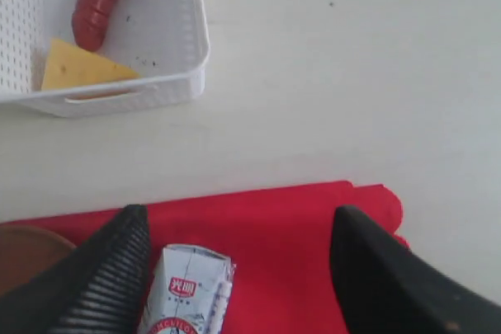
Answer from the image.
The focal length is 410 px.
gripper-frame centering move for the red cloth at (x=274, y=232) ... right: 3 cm, down: 11 cm
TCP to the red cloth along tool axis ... 15 cm
